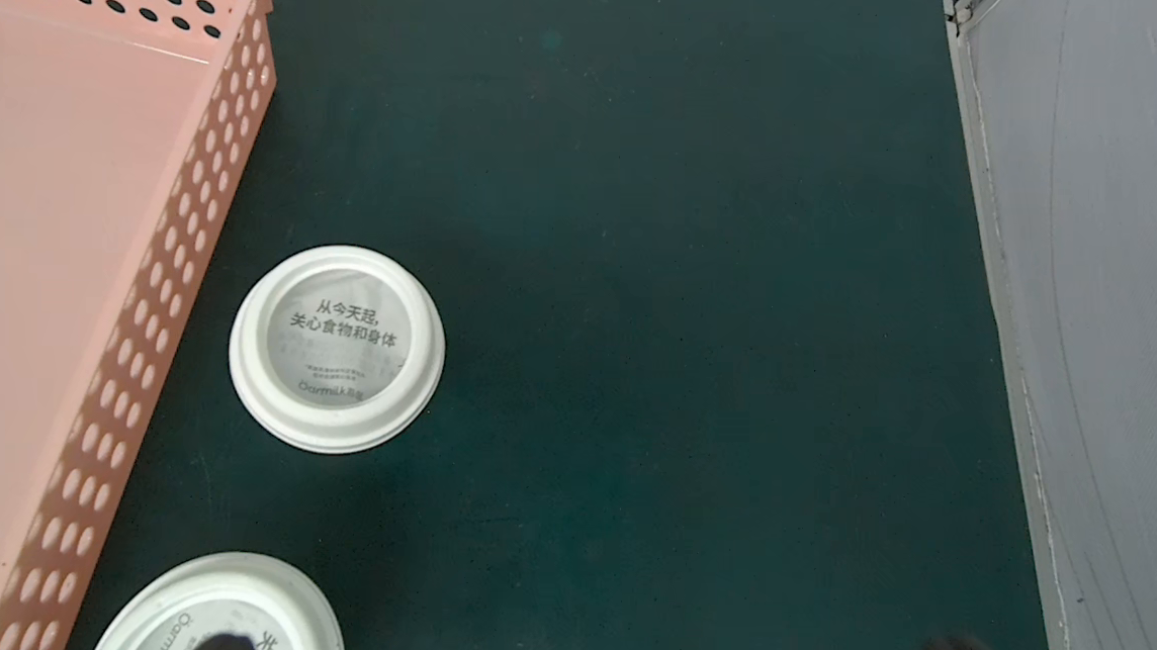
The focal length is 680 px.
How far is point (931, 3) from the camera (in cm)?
54.9
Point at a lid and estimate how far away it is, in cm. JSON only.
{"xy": [336, 353], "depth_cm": 25.2}
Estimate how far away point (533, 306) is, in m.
0.356
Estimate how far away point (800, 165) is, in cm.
44.3
